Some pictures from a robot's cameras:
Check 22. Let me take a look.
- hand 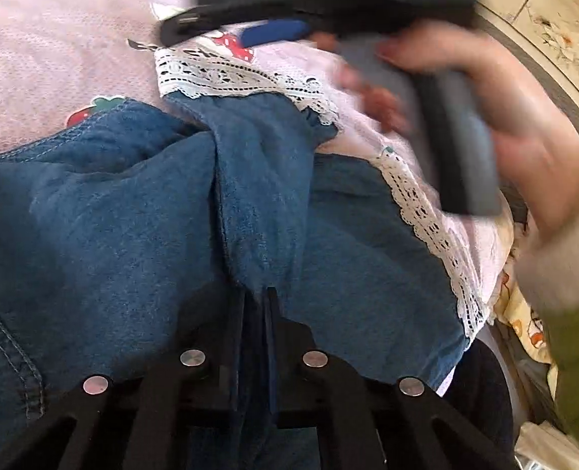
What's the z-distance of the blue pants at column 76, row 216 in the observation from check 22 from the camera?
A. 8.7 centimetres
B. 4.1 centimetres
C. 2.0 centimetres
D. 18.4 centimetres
A
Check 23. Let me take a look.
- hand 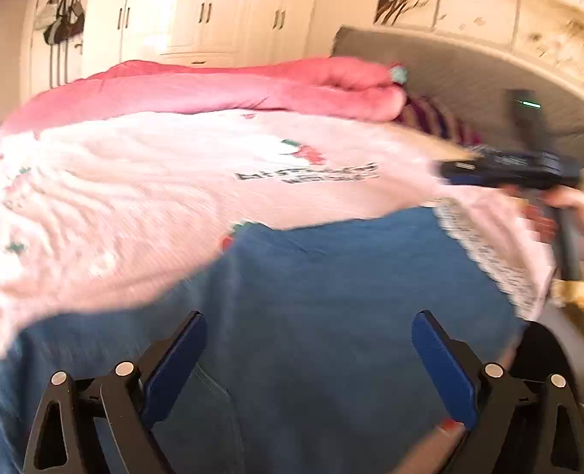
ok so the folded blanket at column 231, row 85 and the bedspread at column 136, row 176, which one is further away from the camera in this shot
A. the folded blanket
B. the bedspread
A
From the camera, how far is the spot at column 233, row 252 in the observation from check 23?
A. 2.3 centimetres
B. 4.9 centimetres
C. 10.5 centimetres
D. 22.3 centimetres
D
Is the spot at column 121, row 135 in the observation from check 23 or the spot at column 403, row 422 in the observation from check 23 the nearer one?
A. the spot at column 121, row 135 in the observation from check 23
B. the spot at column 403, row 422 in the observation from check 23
B
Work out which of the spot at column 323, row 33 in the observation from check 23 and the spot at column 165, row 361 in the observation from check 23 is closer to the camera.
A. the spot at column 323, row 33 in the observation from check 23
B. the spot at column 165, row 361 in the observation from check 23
B
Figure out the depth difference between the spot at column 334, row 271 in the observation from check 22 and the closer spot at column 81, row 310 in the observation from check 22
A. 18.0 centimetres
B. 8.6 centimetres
B
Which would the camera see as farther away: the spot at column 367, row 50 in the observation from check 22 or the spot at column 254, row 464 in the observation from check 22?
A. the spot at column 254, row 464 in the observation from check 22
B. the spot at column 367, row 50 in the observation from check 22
B
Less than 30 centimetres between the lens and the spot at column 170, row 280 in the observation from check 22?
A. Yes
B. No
A
